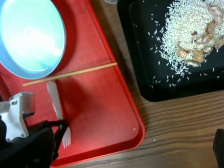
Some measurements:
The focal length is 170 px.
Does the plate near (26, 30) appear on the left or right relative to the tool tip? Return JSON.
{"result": "left"}
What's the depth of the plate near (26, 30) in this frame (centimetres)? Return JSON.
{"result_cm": 34.3}
